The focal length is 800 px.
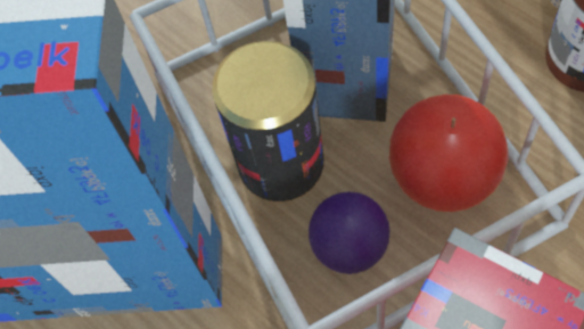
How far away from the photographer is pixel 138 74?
37.2 centimetres

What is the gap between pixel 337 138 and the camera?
2.037 feet

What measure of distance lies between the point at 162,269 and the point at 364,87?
198mm

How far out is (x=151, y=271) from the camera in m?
0.496

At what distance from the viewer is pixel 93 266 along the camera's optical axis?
0.485 metres

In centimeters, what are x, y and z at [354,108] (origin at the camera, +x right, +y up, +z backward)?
(4.8, 4.3, -61.0)

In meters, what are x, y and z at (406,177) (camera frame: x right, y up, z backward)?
(0.079, -0.009, -0.544)

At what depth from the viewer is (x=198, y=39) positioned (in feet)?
2.210

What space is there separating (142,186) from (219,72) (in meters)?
0.146

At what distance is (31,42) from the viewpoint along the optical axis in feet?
1.042

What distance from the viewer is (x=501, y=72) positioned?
0.537 meters

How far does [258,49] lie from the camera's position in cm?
51.6

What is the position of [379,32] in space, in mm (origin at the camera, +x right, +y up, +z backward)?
(57, 86, -516)

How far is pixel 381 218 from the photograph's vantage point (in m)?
0.540
